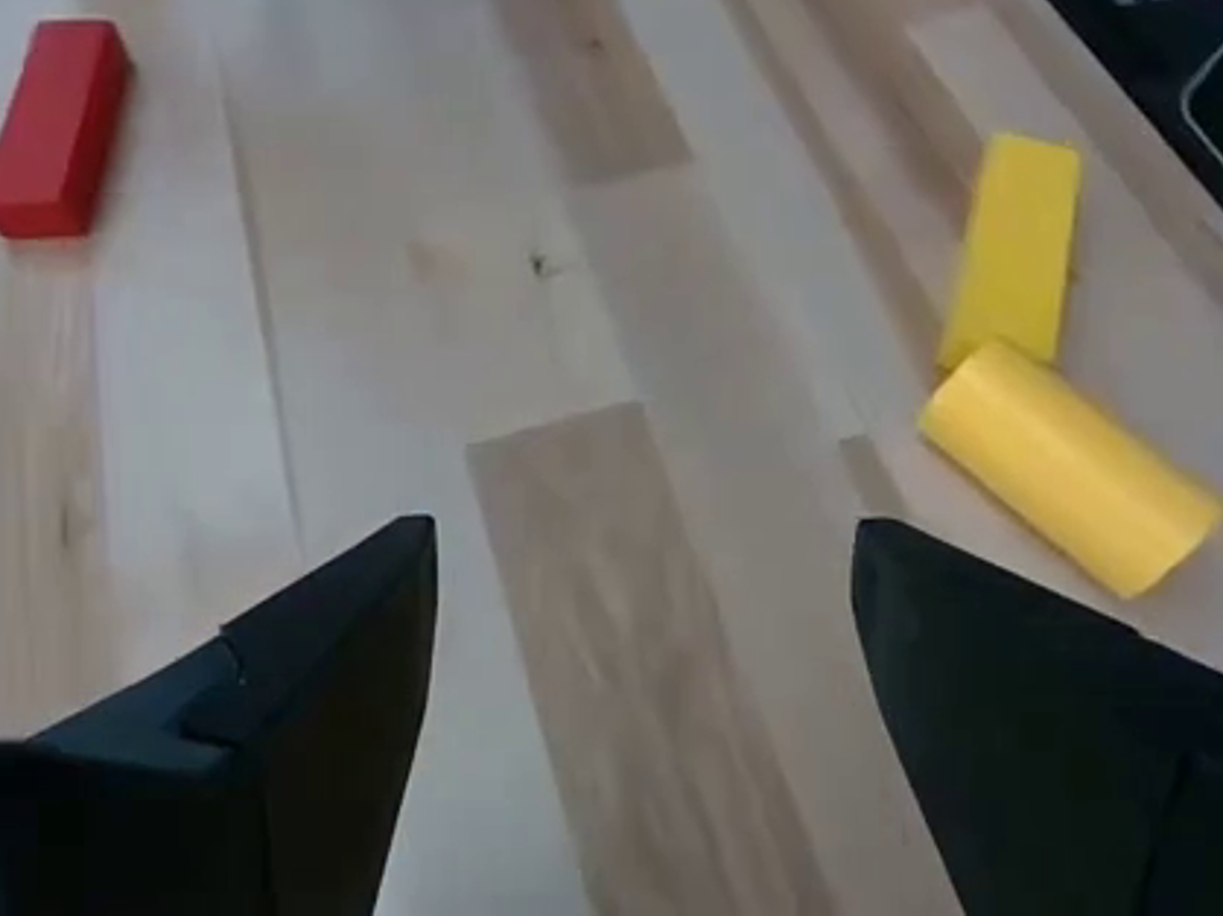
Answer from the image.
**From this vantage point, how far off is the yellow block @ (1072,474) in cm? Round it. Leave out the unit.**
20

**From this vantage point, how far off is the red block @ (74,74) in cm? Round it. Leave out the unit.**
28

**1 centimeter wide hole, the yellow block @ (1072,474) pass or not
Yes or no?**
no

